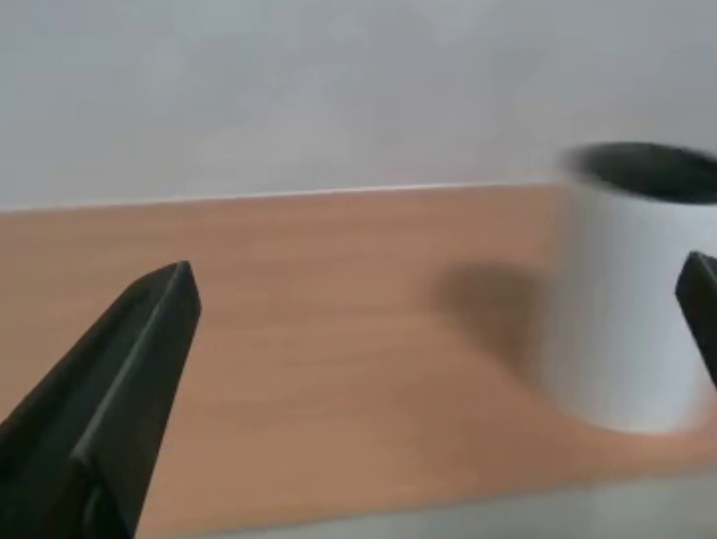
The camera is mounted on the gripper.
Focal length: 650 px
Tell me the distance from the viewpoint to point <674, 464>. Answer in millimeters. 471 mm
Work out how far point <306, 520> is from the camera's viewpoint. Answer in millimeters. 425 mm
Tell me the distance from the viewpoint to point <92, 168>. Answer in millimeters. 904 mm
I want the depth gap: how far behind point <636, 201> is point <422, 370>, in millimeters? 148 mm
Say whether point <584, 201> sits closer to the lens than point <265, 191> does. yes
